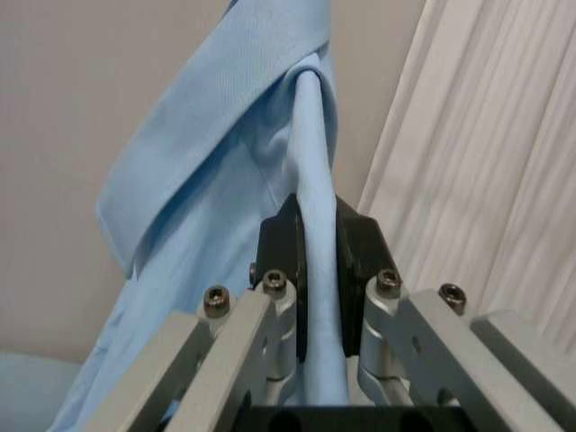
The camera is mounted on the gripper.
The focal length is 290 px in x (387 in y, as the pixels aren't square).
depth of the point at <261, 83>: 145 mm
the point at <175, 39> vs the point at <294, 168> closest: The point at <294, 168>
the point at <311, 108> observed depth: 139 mm
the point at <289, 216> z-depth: 124 mm
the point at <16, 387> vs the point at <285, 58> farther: The point at <16, 387>
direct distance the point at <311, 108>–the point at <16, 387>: 683 mm
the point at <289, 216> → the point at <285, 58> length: 62 mm
